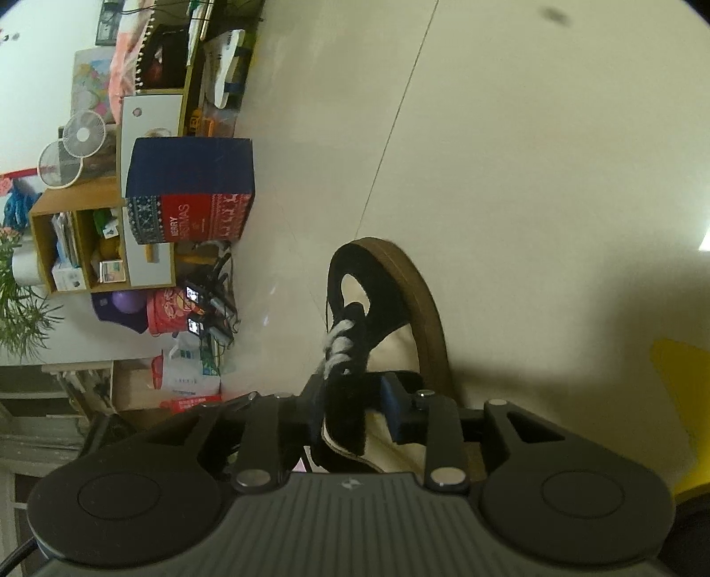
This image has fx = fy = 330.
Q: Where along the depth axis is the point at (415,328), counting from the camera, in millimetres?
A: 214 millimetres
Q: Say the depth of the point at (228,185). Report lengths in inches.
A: 26.5 inches
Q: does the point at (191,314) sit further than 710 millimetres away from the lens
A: yes
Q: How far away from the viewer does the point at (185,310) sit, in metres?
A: 1.392 metres
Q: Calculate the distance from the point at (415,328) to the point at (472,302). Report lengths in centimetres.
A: 4.1 centimetres
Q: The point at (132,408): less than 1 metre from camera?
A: no
